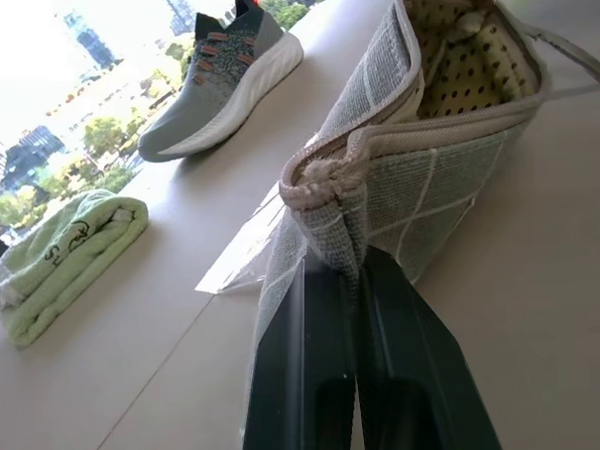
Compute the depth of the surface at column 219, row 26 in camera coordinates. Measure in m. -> 0.450
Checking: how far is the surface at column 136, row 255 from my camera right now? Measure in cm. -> 37.0
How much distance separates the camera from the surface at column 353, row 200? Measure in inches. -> 2.8
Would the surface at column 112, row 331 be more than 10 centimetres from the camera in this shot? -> yes
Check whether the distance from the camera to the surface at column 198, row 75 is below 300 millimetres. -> no
